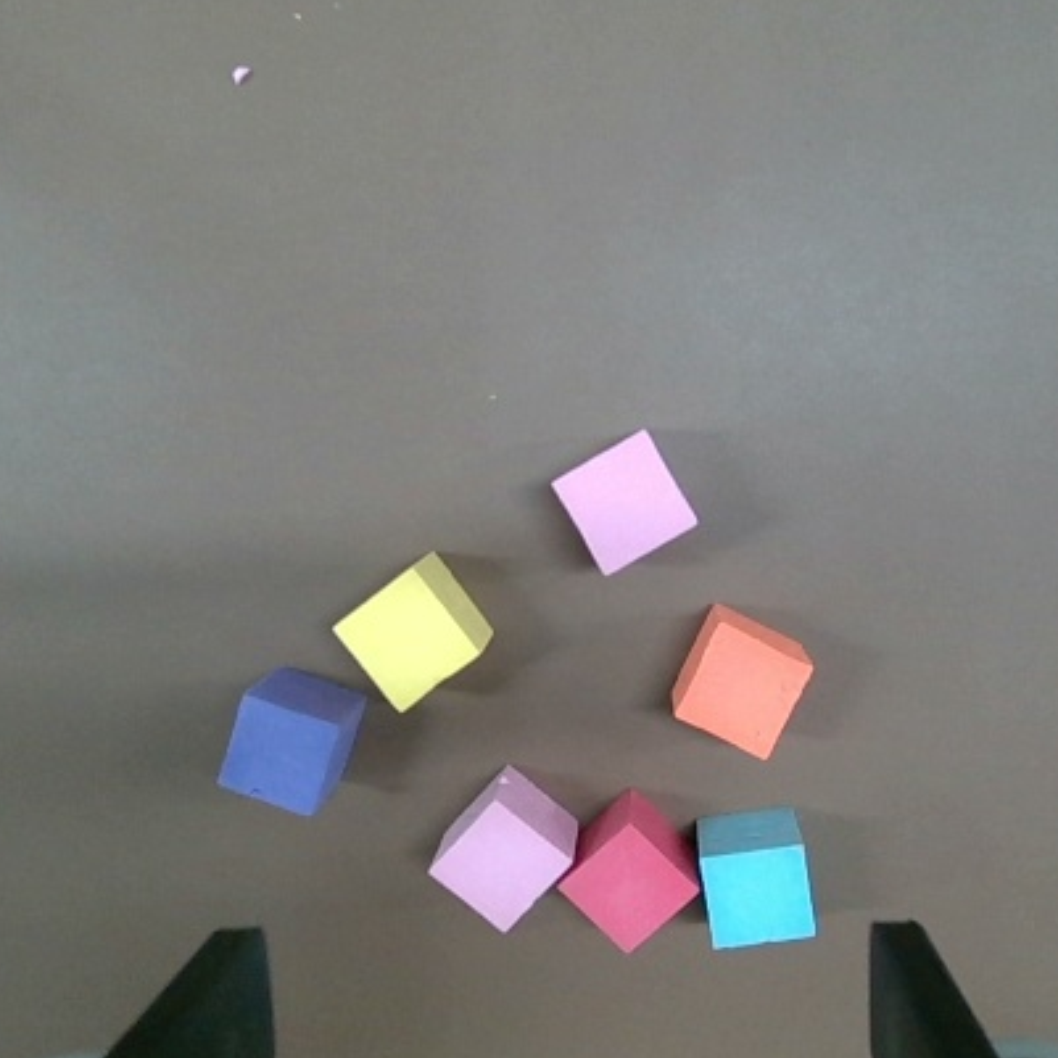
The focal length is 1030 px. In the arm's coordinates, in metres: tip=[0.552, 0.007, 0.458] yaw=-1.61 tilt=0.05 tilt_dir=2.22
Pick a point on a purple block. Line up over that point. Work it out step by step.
Purple block: pixel (623, 497)
Going straight down, the gripper lands at: (644, 551)
Gap right in the image ≈ -0.009 m
Gap up in the image ≈ 0.039 m
Image right, in the arm's axes = (cos(yaw), sin(yaw)) = (cos(-1.61), sin(-1.61)) = (-0.039, -0.999)
Image up, in the arm's axes = (-sin(yaw), cos(yaw)) = (0.999, -0.039)
Move = gap right × image right + gap up × image up = -0.009 × (-0.039, -0.999) + 0.039 × (0.999, -0.039) = (0.039, 0.007) m
Target = tip + move = (0.552, 0.007) + (0.039, 0.007) = (0.591, 0.014) m
Length of the move = √(0.039² + 0.007²) = 0.040 m
Lined up to begin with (within 0.02 m)? 0.040 ≥ 0.02, so no
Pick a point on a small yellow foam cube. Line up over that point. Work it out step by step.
Small yellow foam cube: pixel (418, 629)
Going straight down, the gripper lands at: (644, 551)
Gap right in the image ≈ -0.124 m
Gap up in the image ≈ -0.034 m
Image right, in the arm's axes = (cos(yaw), sin(yaw)) = (cos(-1.61), sin(-1.61)) = (-0.039, -0.999)
Image up, in the arm's axes = (-sin(yaw), cos(yaw)) = (0.999, -0.039)
Move = gap right × image right + gap up × image up = -0.124 × (-0.039, -0.999) + (-0.034) × (0.999, -0.039) = (-0.029, 0.125) m
Target = tip + move = (0.552, 0.007) + (-0.029, 0.125) = (0.523, 0.132) m
Length of the move = √((-0.029)² + 0.125²) = 0.128 m
Lined up to begin with (within 0.02 m)? 0.128 ≥ 0.02, so no
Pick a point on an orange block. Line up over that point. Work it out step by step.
Orange block: pixel (742, 682)
Going straight down, the gripper lands at: (644, 551)
Gap right in the image ≈ 0.056 m
Gap up in the image ≈ -0.066 m
Image right, in the arm's axes = (cos(yaw), sin(yaw)) = (cos(-1.61), sin(-1.61)) = (-0.039, -0.999)
Image up, in the arm's axes = (-sin(yaw), cos(yaw)) = (0.999, -0.039)
Move = gap right × image right + gap up × image up = 0.056 × (-0.039, -0.999) + (-0.066) × (0.999, -0.039) = (-0.068, -0.053) m
Target = tip + move = (0.552, 0.007) + (-0.068, -0.053) = (0.484, -0.046) m
Length of the move = √((-0.068)² + (-0.053)²) = 0.086 m
Lined up to begin with (within 0.02 m)? 0.086 ≥ 0.02, so no
